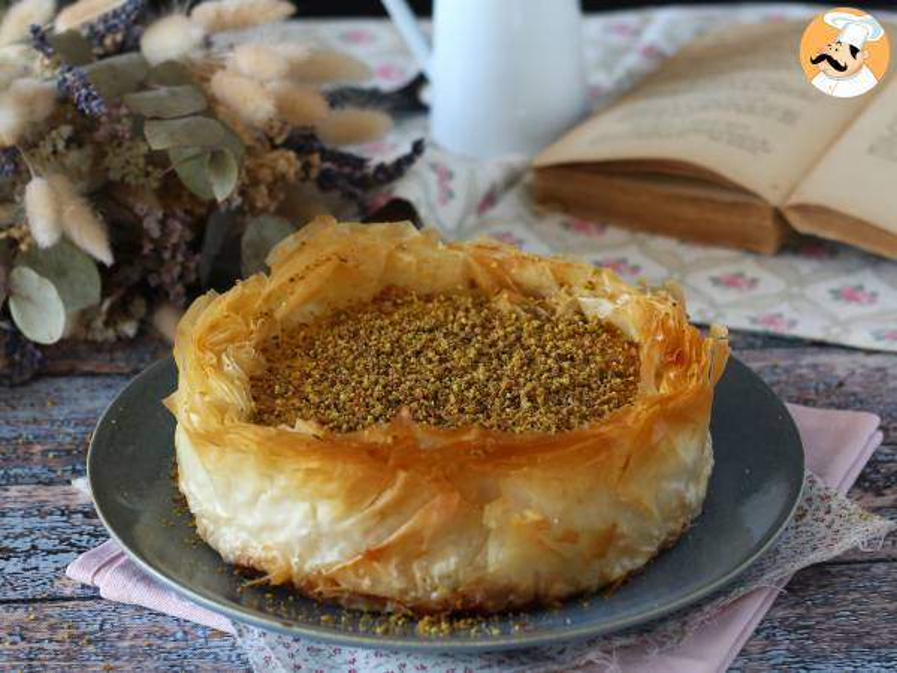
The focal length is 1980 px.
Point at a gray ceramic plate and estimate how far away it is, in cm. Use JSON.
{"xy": [645, 598], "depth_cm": 68.0}
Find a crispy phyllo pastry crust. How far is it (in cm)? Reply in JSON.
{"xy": [435, 459], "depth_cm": 67.6}
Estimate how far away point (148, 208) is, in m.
0.907
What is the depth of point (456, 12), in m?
1.089
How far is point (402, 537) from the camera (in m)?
0.676
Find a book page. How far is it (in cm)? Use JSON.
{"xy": [722, 112], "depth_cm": 107.2}
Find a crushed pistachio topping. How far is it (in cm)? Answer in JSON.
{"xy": [446, 365], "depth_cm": 75.8}
